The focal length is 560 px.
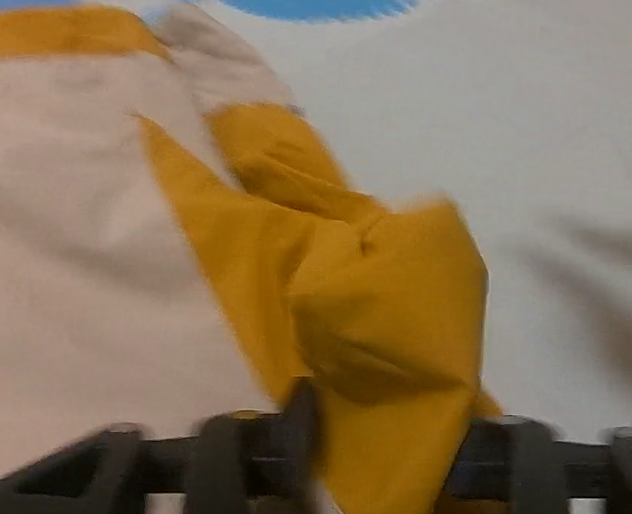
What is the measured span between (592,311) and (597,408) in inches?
2.26

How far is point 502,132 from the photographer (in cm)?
35.5

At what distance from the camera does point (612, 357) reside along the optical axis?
0.24 metres

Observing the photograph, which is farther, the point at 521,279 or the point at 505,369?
the point at 521,279

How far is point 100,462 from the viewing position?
0.284 ft

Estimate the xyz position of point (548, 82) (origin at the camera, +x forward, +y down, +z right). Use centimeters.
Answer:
(39.9, -14.1, 18.3)

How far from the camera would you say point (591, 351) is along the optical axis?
0.24 metres

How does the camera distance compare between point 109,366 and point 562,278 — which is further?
point 562,278

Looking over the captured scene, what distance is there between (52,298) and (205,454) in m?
0.13

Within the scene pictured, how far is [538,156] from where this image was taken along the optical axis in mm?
339

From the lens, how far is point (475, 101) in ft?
1.24

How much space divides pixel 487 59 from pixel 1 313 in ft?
1.29

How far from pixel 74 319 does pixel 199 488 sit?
0.13 metres

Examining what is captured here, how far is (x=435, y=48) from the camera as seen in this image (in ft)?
1.41

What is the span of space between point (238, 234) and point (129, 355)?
0.184 feet

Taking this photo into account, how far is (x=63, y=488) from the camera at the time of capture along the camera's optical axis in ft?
0.27

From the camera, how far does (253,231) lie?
0.19 m

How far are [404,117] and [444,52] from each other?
0.339ft

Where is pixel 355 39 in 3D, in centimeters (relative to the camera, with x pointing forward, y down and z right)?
(44.0, -18.3, 3.0)

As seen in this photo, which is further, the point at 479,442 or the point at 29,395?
the point at 29,395

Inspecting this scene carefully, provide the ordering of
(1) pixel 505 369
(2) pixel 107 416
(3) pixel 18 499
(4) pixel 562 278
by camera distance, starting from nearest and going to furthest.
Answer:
1. (3) pixel 18 499
2. (2) pixel 107 416
3. (1) pixel 505 369
4. (4) pixel 562 278

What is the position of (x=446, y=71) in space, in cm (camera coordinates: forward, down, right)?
(40.6, -14.5, 9.9)

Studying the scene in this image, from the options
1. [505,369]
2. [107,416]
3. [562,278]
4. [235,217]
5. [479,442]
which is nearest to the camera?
[479,442]
